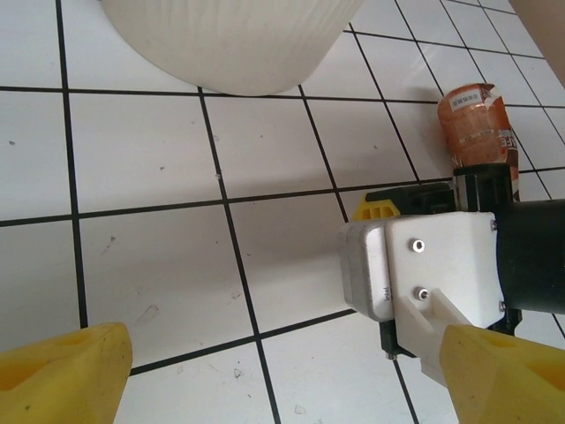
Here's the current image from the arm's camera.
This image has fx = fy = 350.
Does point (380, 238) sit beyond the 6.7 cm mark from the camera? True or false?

true

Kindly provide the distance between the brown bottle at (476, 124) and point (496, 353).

around 31.9 cm

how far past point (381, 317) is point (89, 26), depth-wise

around 14.1 cm

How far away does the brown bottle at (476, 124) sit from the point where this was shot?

around 33.3 cm

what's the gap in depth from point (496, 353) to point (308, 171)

around 23.0 cm

